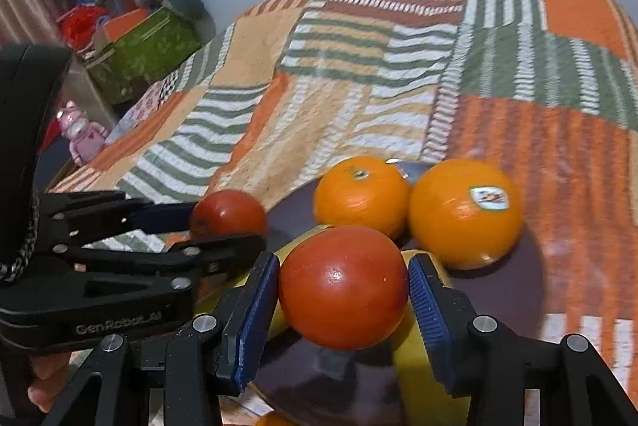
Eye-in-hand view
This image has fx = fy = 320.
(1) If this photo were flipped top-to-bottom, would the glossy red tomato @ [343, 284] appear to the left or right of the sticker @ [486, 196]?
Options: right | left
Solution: left
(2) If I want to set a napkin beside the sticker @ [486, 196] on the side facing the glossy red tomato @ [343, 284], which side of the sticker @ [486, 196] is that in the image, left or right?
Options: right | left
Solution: left
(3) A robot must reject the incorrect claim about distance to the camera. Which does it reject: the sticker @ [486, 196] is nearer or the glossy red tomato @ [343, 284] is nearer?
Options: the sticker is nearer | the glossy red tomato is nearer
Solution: the sticker is nearer
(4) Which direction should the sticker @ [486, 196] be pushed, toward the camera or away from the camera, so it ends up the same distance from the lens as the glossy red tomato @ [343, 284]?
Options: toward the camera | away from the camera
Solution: toward the camera
